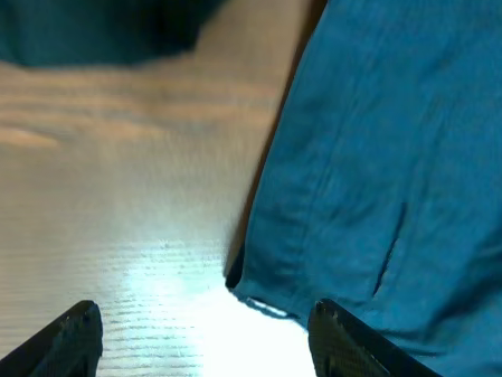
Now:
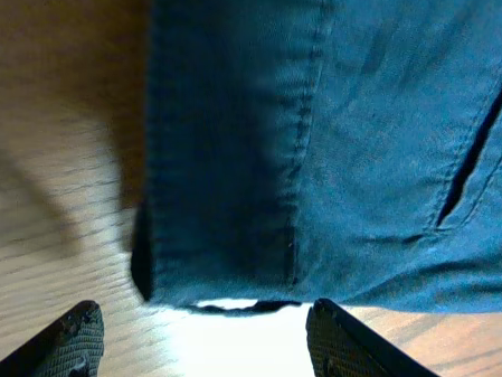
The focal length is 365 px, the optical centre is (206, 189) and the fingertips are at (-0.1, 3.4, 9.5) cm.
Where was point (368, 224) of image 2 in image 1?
[335, 288]
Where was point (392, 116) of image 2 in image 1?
[344, 238]
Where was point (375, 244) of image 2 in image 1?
[340, 300]
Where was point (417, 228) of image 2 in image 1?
[361, 297]
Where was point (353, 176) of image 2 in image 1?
[326, 261]
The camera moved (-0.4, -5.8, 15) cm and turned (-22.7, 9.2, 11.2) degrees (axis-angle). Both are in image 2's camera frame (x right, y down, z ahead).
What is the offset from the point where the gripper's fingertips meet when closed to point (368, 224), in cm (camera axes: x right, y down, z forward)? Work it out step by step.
Match in image 1: (335, 288)
Lens distortion: small
Corrected for the turn = (335, 288) rotated by (22.7, -9.2, -11.2) degrees = (272, 121)
Shift in y = 121 - 224 = -103 px
Pixels from centre = 121 - 189 = -68 px
Depth = (focal length × move down - pixels from centre × move ahead) / shift = (365 × (-5.8) - (-68) × 15) / (-103) = (-2117 - (-1020)) / (-103) = -1097 / (-103) = 10.7 cm
Right of the camera = (x - centre x) × depth / focal length = (368 - 206) × 10.7 / 365 = 4.7 cm
Down from the camera = (y - centre y) × depth / focal length = (224 - 189) × 10.7 / 365 = 1.0 cm
Offset = (right, down, depth) - fingertips = (4.7, 1.0, 10.7) - (-0.1, 3.4, 9.5) = (4.8, -2.4, 1.2) cm
Between the fingers? no
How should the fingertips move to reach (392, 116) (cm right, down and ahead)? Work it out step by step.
Match in image 1: (344, 238)
Lens distortion: small
Corrected for the turn = (344, 238) rotated by (22.7, -9.2, -11.2) degrees = (276, 70)
Shift in x = 276 - 392 = -116 px
Pixels from centre = 276 - 206 = 70 px
Depth = (focal length × move right - pixels from centre × move ahead) / shift = (365 × (-0.4) - 70 × 15) / (-116) = (-146 - 1050) / (-116) = -1196 / (-116) = 10.3 cm
Right of the camera = (x - centre x) × depth / focal length = (392 - 206) × 10.3 / 365 = 5.2 cm
Down from the camera = (y - centre y) × depth / focal length = (116 - 189) × 10.3 / 365 = -2.1 cm
Offset = (right, down, depth) - fingertips = (5.2, -2.1, 10.3) - (-0.1, 3.4, 9.5) = (5.3, -5.5, 0.8) cm
Between the fingers? no
